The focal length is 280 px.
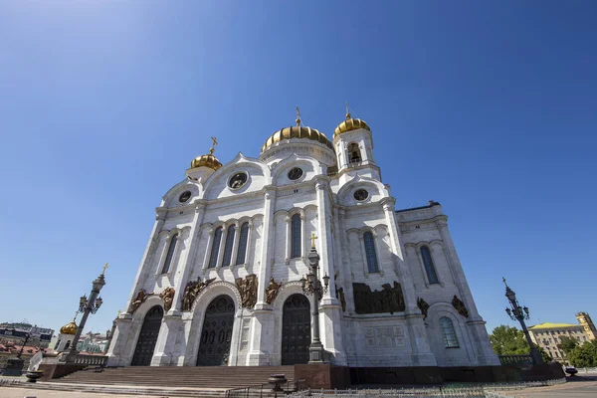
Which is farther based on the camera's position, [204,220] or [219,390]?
[204,220]

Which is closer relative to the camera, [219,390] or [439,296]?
[219,390]

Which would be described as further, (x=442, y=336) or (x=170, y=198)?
(x=170, y=198)

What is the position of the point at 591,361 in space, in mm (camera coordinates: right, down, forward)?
(43520, 24161, 41594)

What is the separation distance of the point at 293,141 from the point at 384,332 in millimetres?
18820

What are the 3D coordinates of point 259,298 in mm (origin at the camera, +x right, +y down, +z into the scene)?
(-2259, 5689, 16094)

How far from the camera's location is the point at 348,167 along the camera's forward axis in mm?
24484

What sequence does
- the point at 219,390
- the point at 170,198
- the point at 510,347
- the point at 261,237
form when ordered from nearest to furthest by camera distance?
the point at 219,390, the point at 261,237, the point at 170,198, the point at 510,347

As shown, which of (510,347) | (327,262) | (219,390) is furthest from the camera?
(510,347)

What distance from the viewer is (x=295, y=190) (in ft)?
67.6

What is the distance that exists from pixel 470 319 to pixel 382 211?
27.5 ft

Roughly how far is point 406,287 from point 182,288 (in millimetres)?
13887

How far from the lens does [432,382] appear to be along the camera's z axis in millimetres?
13344

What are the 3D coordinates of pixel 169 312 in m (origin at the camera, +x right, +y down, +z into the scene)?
(-7.87, 6.96, 17.11)

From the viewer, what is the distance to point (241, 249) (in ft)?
63.3

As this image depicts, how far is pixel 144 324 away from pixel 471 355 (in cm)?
2014

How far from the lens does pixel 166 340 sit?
1623 centimetres

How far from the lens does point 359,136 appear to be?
2639cm

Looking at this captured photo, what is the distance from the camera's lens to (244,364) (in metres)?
14.9

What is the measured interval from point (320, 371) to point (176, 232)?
15.7 meters

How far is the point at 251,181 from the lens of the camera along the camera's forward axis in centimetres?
2256

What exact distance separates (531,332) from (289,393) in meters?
96.9

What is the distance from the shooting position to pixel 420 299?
1775 cm
